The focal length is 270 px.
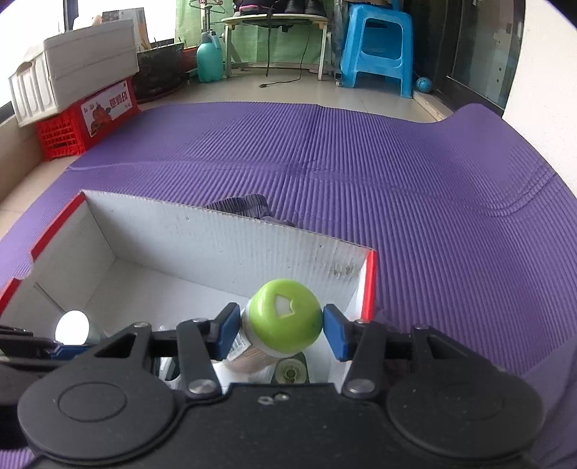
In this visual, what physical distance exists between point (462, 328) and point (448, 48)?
4.114 ft

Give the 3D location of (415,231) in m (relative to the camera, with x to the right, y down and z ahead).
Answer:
(0.197, -0.023, 0.369)

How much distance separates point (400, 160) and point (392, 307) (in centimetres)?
37.7

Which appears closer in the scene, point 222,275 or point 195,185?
point 222,275

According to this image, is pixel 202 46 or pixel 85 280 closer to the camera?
pixel 85 280

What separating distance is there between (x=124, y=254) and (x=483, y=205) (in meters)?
0.614

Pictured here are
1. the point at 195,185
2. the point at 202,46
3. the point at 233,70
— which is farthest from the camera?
the point at 233,70

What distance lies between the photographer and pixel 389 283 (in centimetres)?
30.4

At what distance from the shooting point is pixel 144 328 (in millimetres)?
82

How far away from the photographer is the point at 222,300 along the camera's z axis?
267 millimetres

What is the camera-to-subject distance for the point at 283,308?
0.406ft

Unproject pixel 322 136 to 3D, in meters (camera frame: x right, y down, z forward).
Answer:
(0.090, -0.254, 0.586)

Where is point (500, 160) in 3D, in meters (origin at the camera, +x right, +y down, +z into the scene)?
(0.488, -0.193, 0.436)

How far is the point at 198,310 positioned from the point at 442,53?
4.478 ft

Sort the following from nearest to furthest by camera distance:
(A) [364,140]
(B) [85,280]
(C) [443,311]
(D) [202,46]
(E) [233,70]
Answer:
1. (B) [85,280]
2. (C) [443,311]
3. (A) [364,140]
4. (D) [202,46]
5. (E) [233,70]

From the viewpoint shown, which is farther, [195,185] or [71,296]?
[195,185]

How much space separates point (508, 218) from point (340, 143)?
0.400 m

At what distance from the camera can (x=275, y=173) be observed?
0.464m

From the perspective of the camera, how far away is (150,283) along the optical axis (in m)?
0.275

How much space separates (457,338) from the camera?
24.7 cm

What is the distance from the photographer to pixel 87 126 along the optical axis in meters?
0.582

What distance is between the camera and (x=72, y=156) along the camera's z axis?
58.8cm

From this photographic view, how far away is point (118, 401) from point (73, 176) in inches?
26.59
